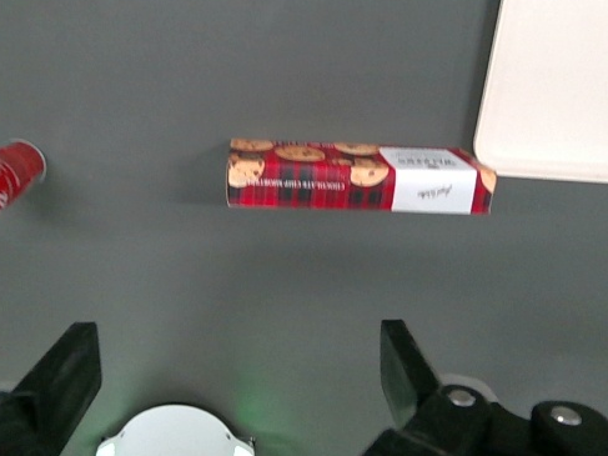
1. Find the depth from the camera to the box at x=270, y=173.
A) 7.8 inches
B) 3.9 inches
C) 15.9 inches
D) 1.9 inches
C
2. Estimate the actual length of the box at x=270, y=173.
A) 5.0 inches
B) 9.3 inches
B
